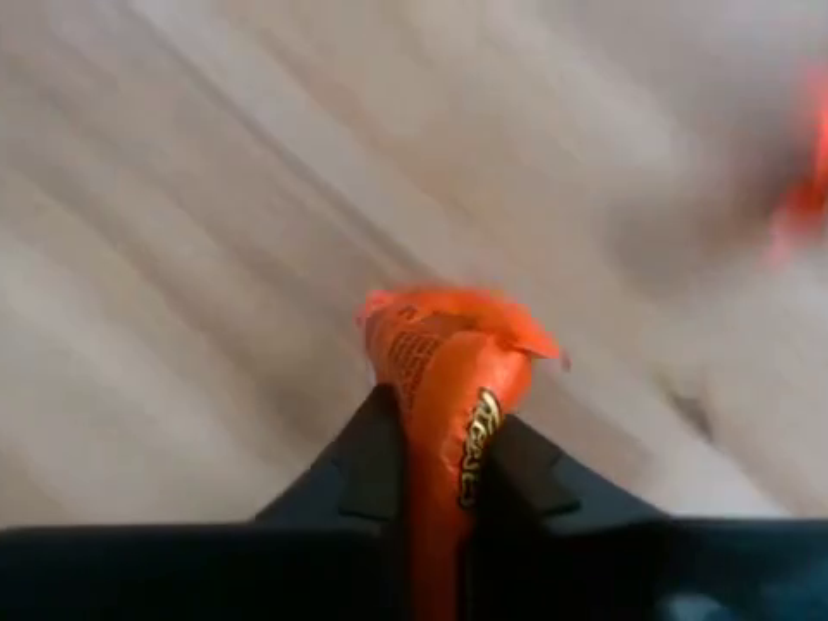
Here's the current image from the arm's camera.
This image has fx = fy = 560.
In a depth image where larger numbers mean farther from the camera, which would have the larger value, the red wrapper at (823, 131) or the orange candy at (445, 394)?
The red wrapper.

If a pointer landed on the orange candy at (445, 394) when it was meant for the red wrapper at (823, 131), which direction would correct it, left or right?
Right.

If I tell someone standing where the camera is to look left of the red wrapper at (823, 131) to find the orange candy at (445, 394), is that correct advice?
Yes.

